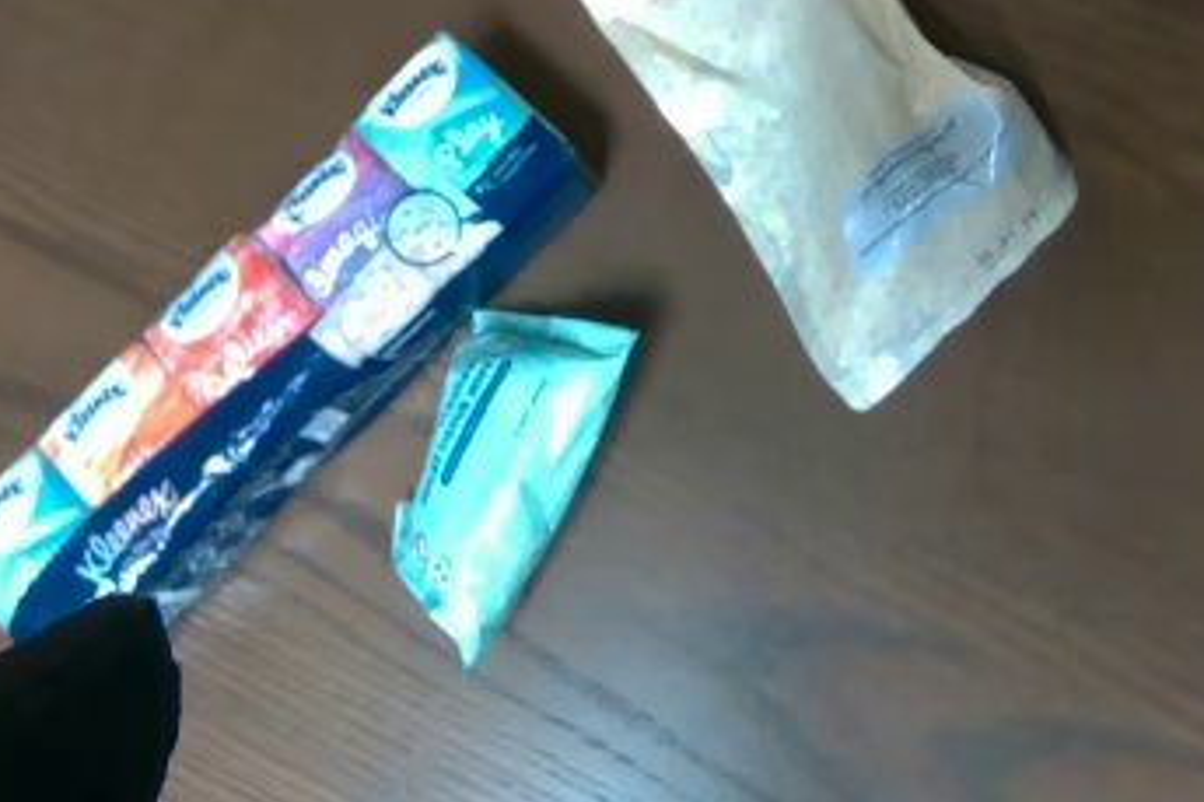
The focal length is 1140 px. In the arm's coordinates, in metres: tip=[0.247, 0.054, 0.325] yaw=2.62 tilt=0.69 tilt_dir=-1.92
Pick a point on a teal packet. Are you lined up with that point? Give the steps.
Teal packet: at (533, 379)
Spot straight below the gripper: (754, 551)
Offset right in the image ≈ -0.074 m
Offset up in the image ≈ 0.059 m
Image right, in the arm's axes = (cos(yaw), sin(yaw)) = (cos(2.62), sin(2.62)) = (-0.867, 0.498)
Image up, in the arm's axes = (-sin(yaw), cos(yaw)) = (-0.498, -0.867)
Move = offset right × image right + offset up × image up = -0.074 × (-0.867, 0.498) + 0.059 × (-0.498, -0.867) = (0.035, -0.088) m
New position = tip + move = (0.247, 0.054) + (0.035, -0.088) = (0.282, -0.034) m
Distance to move = √(0.035² + (-0.088)²) = 0.095 m
Lined up (within 0.02 m)? 0.095 ≥ 0.02, so no
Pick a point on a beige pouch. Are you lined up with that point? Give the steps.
Beige pouch: at (890, 173)
Spot straight below the gripper: (754, 551)
Offset right in the image ≈ 0.050 m
Offset up in the image ≈ 0.130 m
Image right, in the arm's axes = (cos(yaw), sin(yaw)) = (cos(2.62), sin(2.62)) = (-0.867, 0.498)
Image up, in the arm's axes = (-sin(yaw), cos(yaw)) = (-0.498, -0.867)
Move = offset right × image right + offset up × image up = 0.050 × (-0.867, 0.498) + 0.130 × (-0.498, -0.867) = (-0.108, -0.088) m
New position = tip + move = (0.247, 0.054) + (-0.108, -0.088) = (0.139, -0.034) m
Distance to move = √((-0.108)² + (-0.088)²) = 0.139 m
Lined up (within 0.02 m)? 0.139 ≥ 0.02, so no
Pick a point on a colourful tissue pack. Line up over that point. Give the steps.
Colourful tissue pack: at (127, 509)
Spot straight below the gripper: (754, 551)
Offset right in the image ≈ -0.219 m
Offset up in the image ≈ 0.012 m
Image right, in the arm's axes = (cos(yaw), sin(yaw)) = (cos(2.62), sin(2.62)) = (-0.867, 0.498)
Image up, in the arm's axes = (-sin(yaw), cos(yaw)) = (-0.498, -0.867)
Move = offset right × image right + offset up × image up = -0.219 × (-0.867, 0.498) + 0.012 × (-0.498, -0.867) = (0.184, -0.119) m
New position = tip + move = (0.247, 0.054) + (0.184, -0.119) = (0.431, -0.065) m
Distance to move = √(0.184² + (-0.119)²) = 0.219 m
Lined up already (within 0.02 m)? 0.219 ≥ 0.02, so no
